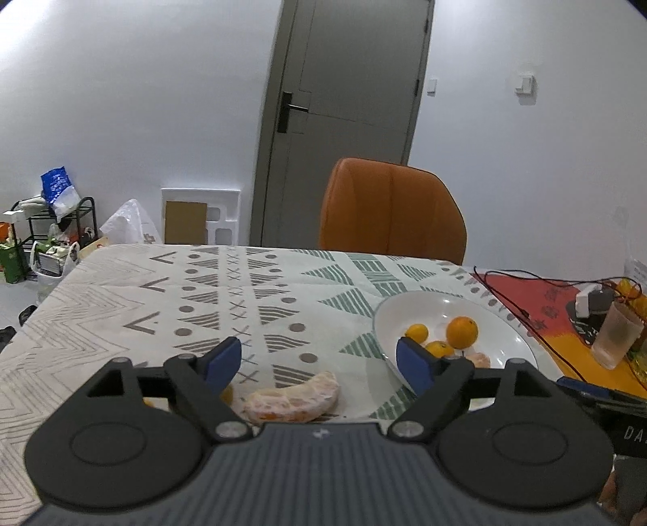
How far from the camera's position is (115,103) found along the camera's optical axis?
1.191 m

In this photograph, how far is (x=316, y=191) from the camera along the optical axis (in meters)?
1.710

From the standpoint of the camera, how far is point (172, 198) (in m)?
1.503

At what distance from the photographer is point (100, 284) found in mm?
333

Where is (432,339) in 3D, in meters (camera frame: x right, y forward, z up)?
(0.138, 0.347, -0.086)

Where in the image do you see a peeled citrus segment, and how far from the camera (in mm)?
(293, 399), 232 mm

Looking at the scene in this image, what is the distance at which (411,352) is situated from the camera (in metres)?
0.127

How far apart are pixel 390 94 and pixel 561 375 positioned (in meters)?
1.704

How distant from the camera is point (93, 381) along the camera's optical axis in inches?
2.74

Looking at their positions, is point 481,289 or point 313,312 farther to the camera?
point 481,289

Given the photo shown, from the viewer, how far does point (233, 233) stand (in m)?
1.680

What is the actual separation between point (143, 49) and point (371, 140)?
1.448m

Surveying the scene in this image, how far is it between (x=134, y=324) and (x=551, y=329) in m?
0.650

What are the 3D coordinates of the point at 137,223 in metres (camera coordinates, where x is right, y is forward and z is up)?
(-0.951, 1.343, 0.242)

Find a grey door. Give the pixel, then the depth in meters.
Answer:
(343, 81), 1.440 meters

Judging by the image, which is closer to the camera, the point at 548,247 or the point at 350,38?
the point at 548,247

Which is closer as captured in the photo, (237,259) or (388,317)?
(388,317)

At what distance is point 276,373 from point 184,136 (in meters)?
1.569

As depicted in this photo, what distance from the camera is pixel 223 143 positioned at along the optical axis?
1.475 meters

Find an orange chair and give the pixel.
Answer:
[392, 211]
